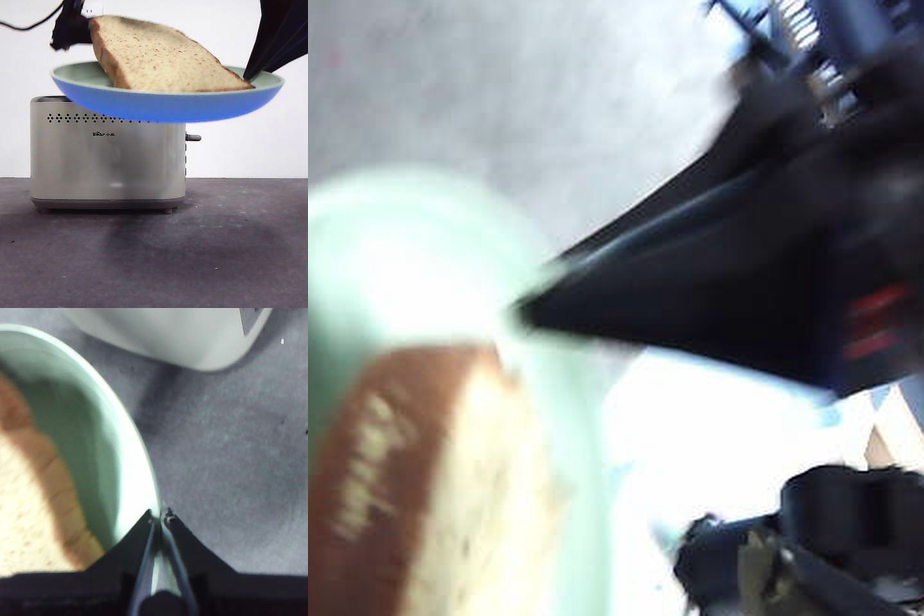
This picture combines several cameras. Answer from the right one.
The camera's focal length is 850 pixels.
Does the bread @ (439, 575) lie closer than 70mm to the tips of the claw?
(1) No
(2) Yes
(2) Yes
